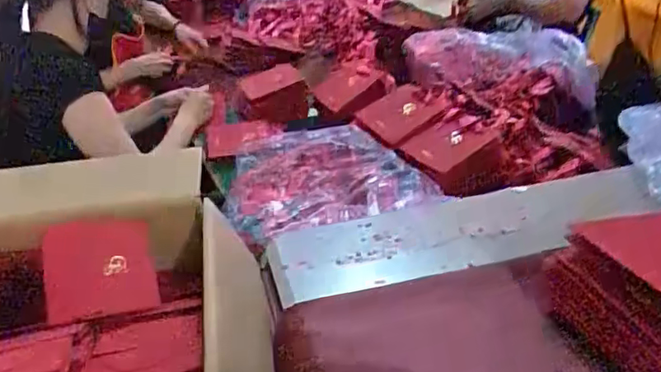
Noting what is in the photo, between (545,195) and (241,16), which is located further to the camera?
(241,16)

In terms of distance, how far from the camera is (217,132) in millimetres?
1438

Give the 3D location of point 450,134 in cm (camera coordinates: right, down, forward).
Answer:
(22.7, -9.7, 110.4)

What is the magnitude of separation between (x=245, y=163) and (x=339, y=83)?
379mm

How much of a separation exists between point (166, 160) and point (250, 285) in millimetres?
279

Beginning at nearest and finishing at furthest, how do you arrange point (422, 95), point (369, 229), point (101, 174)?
point (369, 229) → point (101, 174) → point (422, 95)

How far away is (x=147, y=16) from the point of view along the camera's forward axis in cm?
173.5

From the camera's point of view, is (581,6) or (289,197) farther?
(581,6)

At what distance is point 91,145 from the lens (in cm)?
114.5

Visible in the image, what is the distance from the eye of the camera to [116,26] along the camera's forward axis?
1.670m

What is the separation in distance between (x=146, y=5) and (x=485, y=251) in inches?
55.21

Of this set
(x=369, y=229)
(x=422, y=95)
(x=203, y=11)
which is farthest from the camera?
(x=203, y=11)

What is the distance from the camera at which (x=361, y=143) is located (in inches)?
43.99

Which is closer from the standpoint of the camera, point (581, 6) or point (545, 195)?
point (545, 195)

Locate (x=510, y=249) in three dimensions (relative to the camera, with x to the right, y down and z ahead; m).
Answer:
(0.182, 0.064, 0.590)

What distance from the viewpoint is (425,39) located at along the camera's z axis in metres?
1.414

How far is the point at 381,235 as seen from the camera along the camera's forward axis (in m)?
0.594

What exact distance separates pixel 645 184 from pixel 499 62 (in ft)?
2.708

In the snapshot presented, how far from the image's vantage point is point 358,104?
1274 mm

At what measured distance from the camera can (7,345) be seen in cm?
70.1

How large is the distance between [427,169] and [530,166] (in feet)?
0.596

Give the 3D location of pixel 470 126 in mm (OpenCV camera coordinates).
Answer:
(262, -112, 1097)

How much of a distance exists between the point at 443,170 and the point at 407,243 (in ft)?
1.741
